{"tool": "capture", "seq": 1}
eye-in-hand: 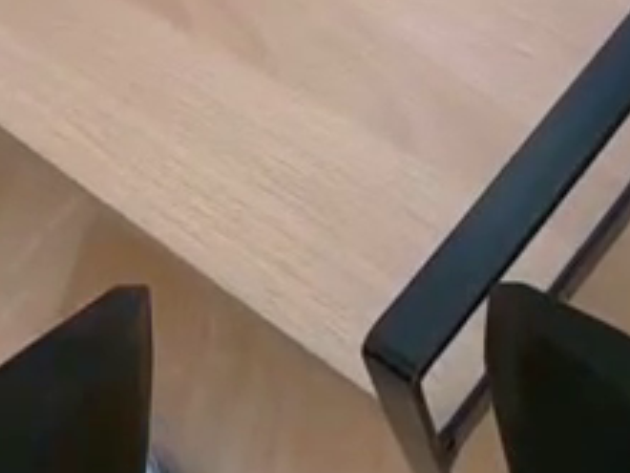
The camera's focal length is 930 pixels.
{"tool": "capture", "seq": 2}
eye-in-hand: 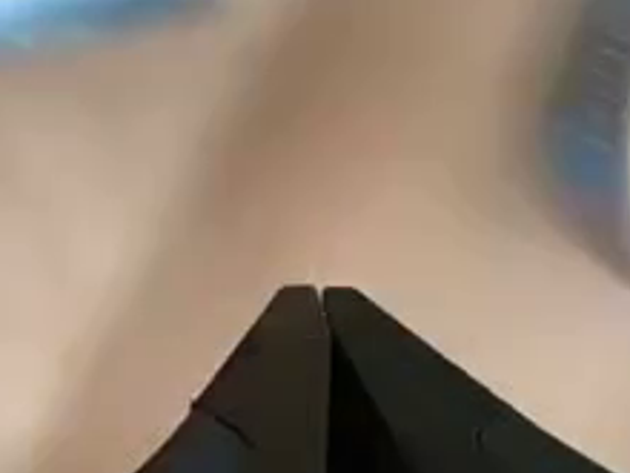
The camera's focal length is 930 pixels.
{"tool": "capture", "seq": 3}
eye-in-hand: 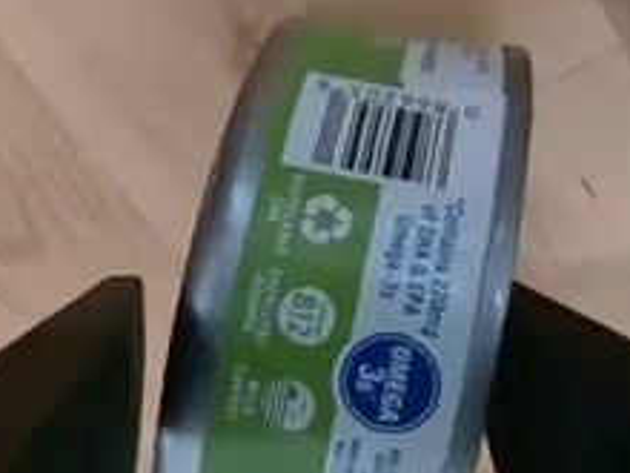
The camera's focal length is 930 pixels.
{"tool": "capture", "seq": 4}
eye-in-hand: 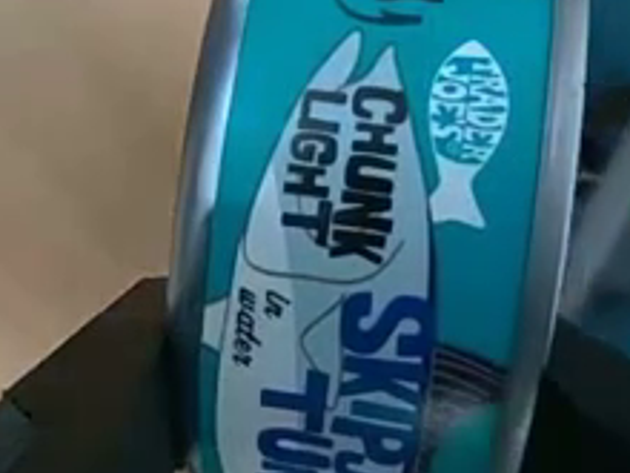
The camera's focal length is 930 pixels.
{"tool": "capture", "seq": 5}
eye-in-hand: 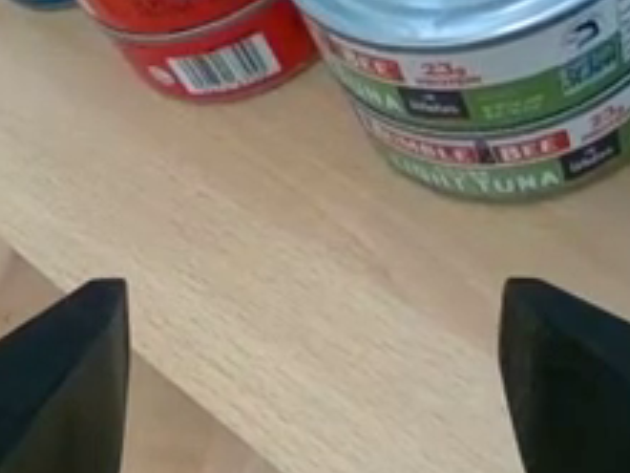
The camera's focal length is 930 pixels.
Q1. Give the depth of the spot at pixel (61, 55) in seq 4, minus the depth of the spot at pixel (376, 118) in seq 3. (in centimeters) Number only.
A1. 4.9

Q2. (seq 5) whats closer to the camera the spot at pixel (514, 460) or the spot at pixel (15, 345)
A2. spot at pixel (15, 345)

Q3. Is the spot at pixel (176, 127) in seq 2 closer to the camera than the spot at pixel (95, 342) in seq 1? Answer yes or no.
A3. No

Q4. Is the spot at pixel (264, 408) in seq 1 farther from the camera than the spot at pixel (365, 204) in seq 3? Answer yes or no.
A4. Yes

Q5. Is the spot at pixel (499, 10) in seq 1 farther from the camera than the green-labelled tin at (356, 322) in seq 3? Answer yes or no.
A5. Yes

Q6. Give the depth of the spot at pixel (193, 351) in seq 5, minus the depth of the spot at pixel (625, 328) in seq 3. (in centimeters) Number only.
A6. 5.3

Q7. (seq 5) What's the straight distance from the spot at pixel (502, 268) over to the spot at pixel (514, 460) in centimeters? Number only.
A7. 4.5

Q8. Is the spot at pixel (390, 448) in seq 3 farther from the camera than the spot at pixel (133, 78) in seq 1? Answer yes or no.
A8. No

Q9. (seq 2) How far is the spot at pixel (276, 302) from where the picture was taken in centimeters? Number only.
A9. 10.2

